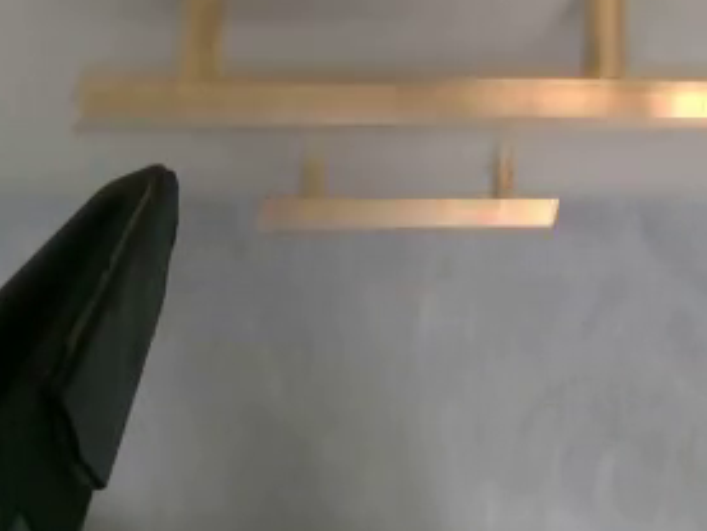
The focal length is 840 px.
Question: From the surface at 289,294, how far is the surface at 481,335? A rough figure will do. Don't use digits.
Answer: six inches

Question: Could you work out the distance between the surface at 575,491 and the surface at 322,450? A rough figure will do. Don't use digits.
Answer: seven inches

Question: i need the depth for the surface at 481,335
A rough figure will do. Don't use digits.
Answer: twenty-four inches

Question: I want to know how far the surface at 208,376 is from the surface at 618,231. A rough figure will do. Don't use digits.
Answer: thirteen inches

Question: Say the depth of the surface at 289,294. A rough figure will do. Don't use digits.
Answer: twenty-five inches

